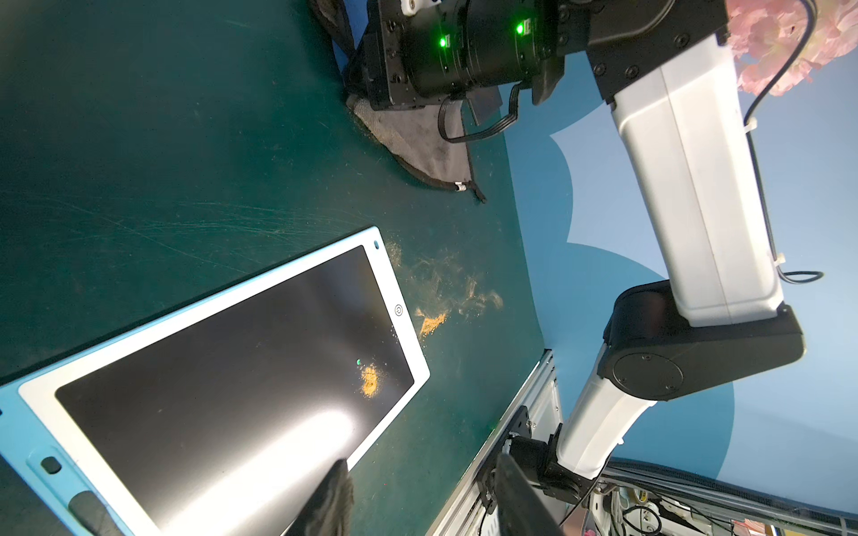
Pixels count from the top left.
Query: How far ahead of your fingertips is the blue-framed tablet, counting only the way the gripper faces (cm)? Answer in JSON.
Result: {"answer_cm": 8.0}
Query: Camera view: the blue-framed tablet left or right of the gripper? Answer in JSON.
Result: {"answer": "left"}
